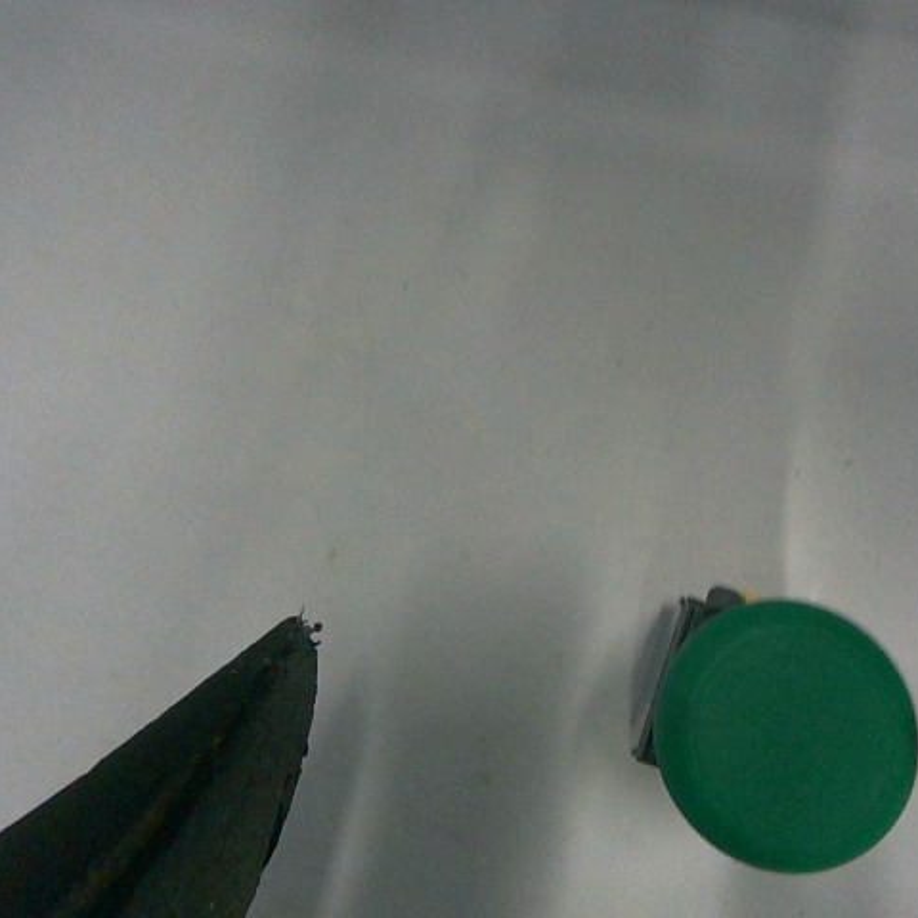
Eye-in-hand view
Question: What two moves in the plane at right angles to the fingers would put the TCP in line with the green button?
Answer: Right by 2.3 centimeters, down by 1.5 centimeters

